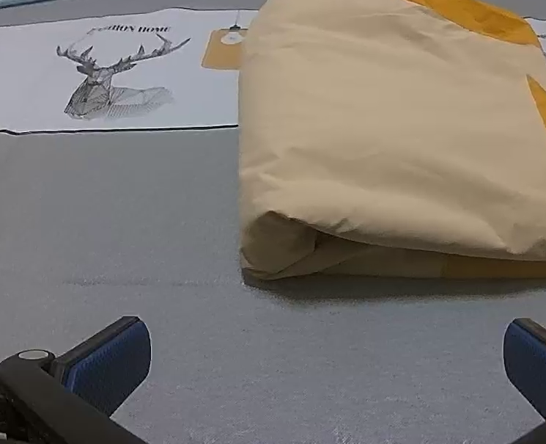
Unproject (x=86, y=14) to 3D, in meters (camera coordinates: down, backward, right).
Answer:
(-0.326, -0.793, -0.306)

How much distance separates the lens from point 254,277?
1.281 ft

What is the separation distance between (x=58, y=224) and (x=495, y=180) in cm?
34.9

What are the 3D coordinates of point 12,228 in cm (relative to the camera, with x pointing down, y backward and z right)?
(0.8, -43.6, -22.8)

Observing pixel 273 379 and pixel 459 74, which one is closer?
pixel 273 379

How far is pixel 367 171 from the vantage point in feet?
1.169

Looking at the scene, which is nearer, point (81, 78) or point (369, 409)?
point (369, 409)

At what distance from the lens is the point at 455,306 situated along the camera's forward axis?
359mm

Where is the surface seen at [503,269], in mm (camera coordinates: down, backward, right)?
(36, -364, 164)

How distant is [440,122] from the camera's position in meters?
0.400

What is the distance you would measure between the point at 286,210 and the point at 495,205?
142 millimetres

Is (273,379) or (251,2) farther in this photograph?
(251,2)

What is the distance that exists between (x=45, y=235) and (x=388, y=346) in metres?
0.288

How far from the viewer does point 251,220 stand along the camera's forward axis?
348 millimetres

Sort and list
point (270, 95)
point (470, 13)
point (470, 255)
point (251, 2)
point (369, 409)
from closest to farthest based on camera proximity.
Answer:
point (369, 409) → point (470, 255) → point (270, 95) → point (470, 13) → point (251, 2)

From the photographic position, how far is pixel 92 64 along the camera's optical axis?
65.4 centimetres

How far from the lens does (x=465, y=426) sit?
0.294m

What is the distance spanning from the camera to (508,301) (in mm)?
358

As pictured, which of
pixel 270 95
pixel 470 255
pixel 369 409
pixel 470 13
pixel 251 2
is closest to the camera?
pixel 369 409

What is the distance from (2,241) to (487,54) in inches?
19.29

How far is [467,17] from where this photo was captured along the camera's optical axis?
21.18 inches

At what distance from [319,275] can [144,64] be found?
397mm

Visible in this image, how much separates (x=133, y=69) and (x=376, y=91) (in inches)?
13.34
